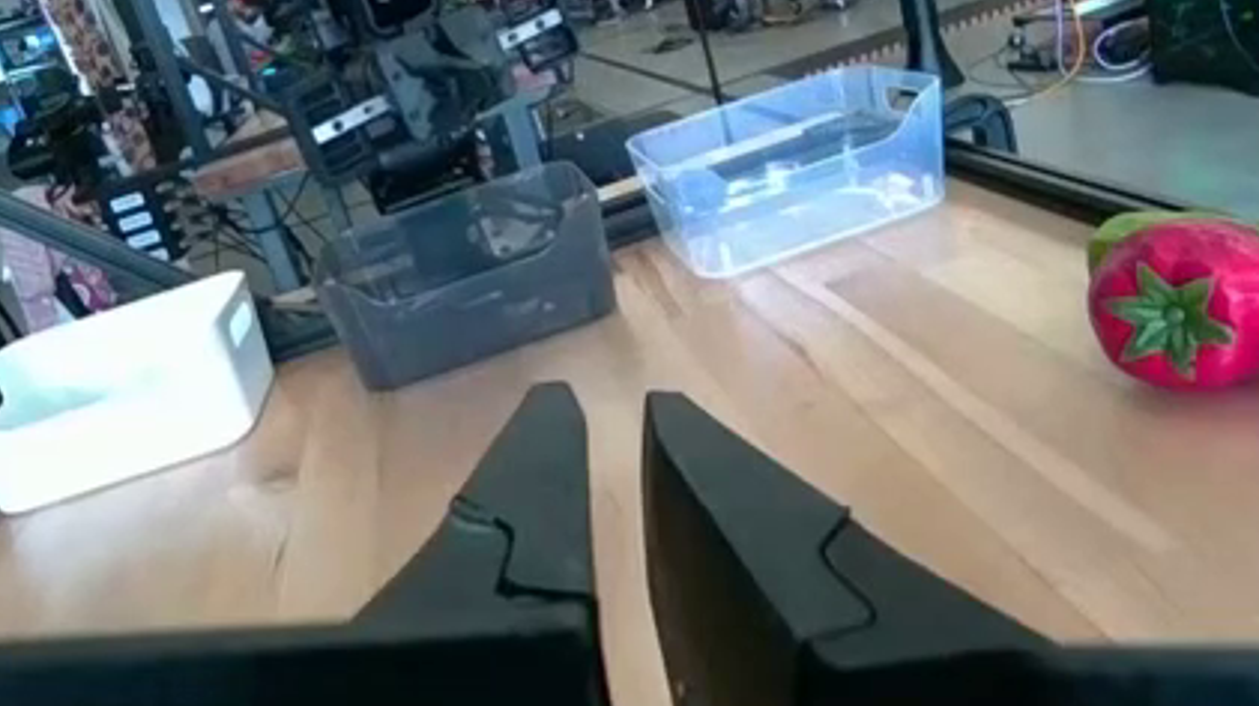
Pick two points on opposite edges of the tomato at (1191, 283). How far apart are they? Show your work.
True span ≈ 6.7 cm
Endpoints: (1191, 219), (1191, 387)
Span in pixels = 387 - 219 = 168 px
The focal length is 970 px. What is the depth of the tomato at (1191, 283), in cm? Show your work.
Distance from the camera = focal length × true span / span in pixels = 970 × 6.7 / 168 = 38.7 cm
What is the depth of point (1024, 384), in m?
0.43
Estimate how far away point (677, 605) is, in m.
0.09
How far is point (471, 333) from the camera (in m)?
0.61
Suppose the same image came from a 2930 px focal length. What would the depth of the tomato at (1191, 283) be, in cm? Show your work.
Distance from the camera = focal length × true span / span in pixels = 2930 × 6.7 / 168 = 116.9 cm
